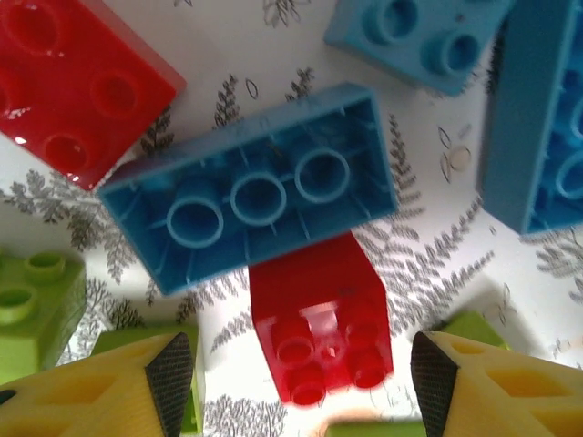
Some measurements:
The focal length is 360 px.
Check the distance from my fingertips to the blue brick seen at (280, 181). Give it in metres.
0.044 m
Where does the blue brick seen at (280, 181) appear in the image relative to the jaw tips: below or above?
above
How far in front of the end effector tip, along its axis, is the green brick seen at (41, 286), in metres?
0.008 m
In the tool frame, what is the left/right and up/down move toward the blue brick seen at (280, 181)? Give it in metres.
left: 0.005 m, then up: 0.043 m
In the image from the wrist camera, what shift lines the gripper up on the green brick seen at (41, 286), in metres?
left: 0.071 m, then up: 0.014 m
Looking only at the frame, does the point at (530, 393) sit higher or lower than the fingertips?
lower
